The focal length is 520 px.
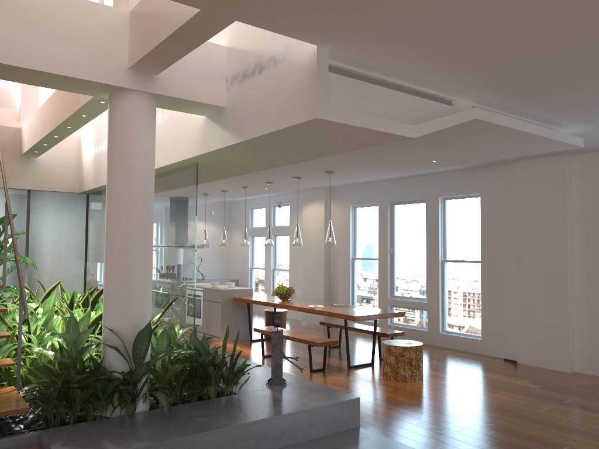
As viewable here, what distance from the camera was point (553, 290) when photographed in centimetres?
656

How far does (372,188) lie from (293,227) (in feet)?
8.15

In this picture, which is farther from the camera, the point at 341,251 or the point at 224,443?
the point at 341,251

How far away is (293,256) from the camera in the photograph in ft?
36.8

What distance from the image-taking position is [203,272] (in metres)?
12.9

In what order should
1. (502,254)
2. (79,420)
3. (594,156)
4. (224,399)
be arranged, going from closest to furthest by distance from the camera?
1. (79,420)
2. (224,399)
3. (594,156)
4. (502,254)

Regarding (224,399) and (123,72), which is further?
(224,399)

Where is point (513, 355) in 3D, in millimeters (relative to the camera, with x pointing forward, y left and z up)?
(7088, -2929, -1786)

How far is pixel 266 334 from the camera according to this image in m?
7.00

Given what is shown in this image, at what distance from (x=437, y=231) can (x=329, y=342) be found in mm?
2971

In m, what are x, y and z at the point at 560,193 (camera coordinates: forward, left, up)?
(6.54, -3.29, 0.39)

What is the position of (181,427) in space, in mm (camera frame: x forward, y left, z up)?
(3215, 730, -1260)

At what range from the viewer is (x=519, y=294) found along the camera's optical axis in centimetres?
693

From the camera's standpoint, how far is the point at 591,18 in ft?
8.95

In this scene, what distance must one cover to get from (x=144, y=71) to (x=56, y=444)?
242 cm

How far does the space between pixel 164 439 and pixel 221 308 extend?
17.6ft

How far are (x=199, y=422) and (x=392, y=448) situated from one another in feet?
4.26

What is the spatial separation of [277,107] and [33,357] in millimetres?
2802

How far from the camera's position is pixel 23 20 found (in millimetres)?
3176

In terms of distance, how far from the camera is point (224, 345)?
4023mm

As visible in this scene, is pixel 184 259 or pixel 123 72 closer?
pixel 123 72

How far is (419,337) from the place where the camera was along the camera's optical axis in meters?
8.39

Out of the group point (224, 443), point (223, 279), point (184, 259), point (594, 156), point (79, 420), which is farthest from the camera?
point (223, 279)
